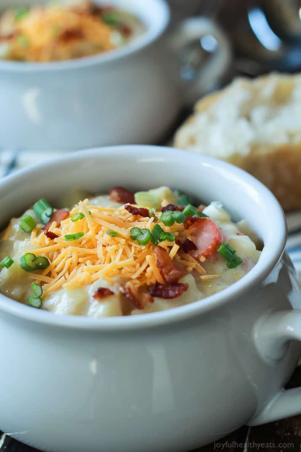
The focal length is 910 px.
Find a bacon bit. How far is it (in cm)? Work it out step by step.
Location: (204, 236)
Opposite edges: (197, 216), (211, 255)
Size in pixels = sqrt((211 - 197)^2 + (255 - 216)^2) = 41 px
Real size ≈ 1.5 cm
Depth = focal length * real size / size in pixels = 910 * 1.5 / 41 = 33.3 cm
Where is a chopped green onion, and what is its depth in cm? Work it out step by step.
Location: (33, 262)
Opposite edges: (19, 261), (49, 264)
Size in pixels = sqrt((49 - 19)^2 + (264 - 261)^2) = 30 px
Real size ≈ 1.1 cm
Depth = focal length * real size / size in pixels = 910 * 1.1 / 30 = 33.4 cm
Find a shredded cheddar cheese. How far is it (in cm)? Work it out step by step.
Location: (102, 250)
Opposite edges: (24, 252), (192, 257)
Size in pixels = sqrt((192 - 24)^2 + (257 - 252)^2) = 168 px
Real size ≈ 6.1 cm
Depth = focal length * real size / size in pixels = 910 * 6.1 / 168 = 33.0 cm
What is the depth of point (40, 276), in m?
0.330
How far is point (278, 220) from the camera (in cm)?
33.7
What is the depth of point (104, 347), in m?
0.294
